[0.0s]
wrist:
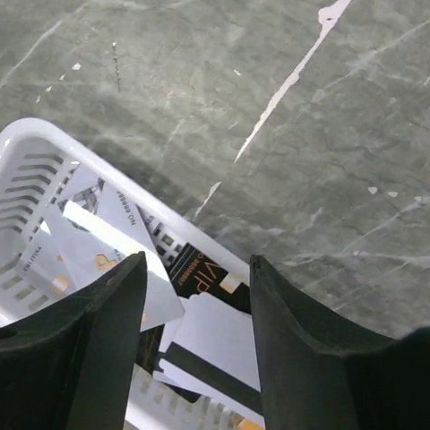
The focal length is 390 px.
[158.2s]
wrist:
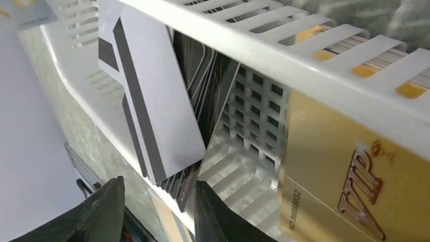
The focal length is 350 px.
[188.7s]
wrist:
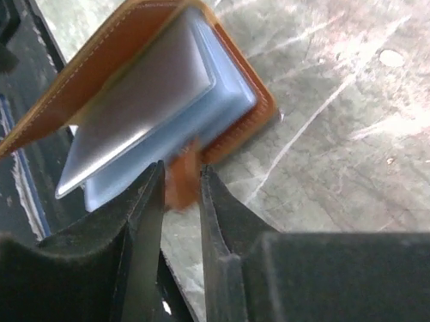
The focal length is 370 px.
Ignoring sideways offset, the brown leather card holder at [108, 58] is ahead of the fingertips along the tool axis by 1.3 in.
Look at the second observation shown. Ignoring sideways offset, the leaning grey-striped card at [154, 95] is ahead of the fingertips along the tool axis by 1.4 in.
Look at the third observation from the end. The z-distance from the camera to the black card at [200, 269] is 8.3 in.
